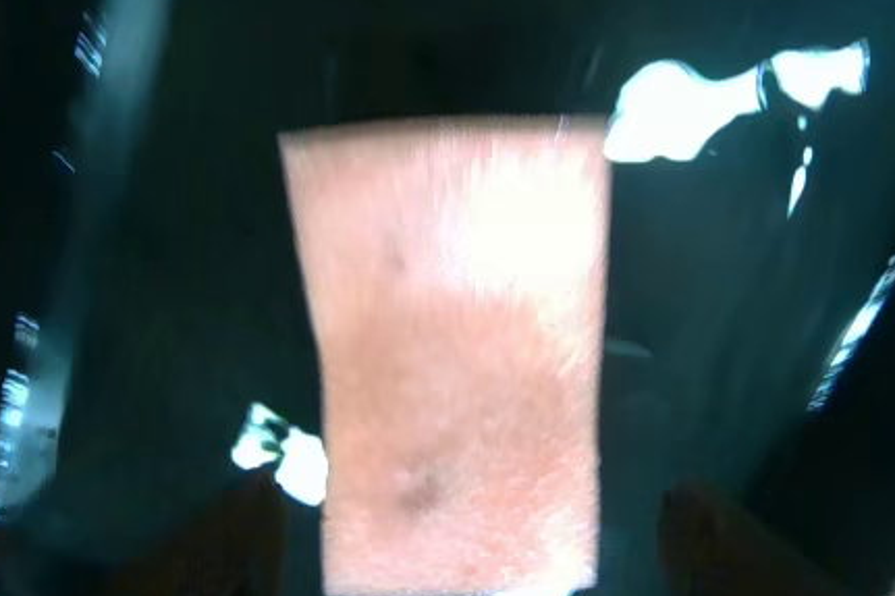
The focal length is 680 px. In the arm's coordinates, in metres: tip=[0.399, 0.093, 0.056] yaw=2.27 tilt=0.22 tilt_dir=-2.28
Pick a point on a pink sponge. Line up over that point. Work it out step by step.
Pink sponge: at (451, 349)
Spot straight below the gripper: (475, 407)
Offset right in the image: about -0.005 m
Offset up in the image: about 0.012 m
Image right, in the arm's axes = (cos(yaw), sin(yaw)) = (cos(2.27), sin(2.27)) = (-0.644, 0.765)
Image up, in the arm's axes = (-sin(yaw), cos(yaw)) = (-0.765, -0.644)
Move = offset right * image right + offset up * image up = -0.005 * (-0.644, 0.765) + 0.012 * (-0.765, -0.644) = (-0.006, -0.012) m
Target = tip + move = (0.399, 0.093) + (-0.006, -0.012) = (0.393, 0.081) m
Length of the move = sqrt((-0.006)^2 + (-0.012)^2) = 0.013 m
Lined up before the move (within 0.02 m)? 0.013 < 0.02, so yes
